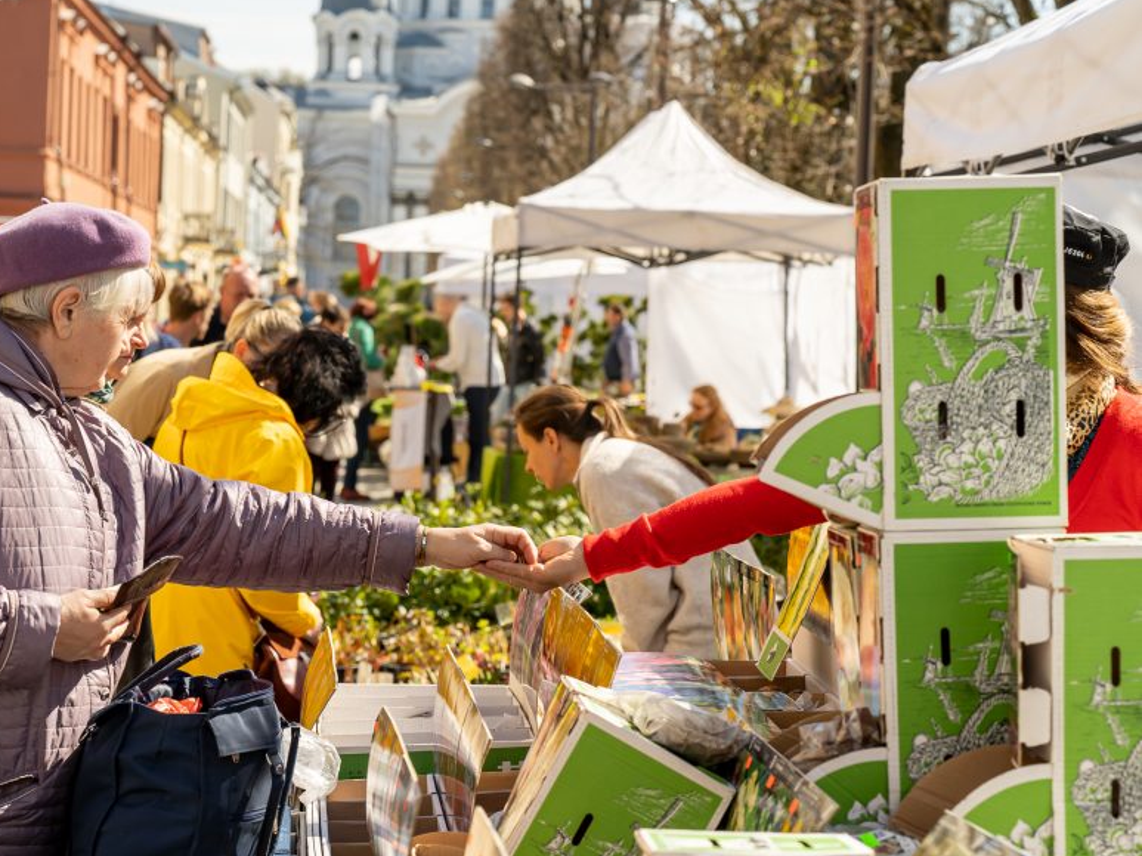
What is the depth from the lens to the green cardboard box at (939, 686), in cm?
229.9
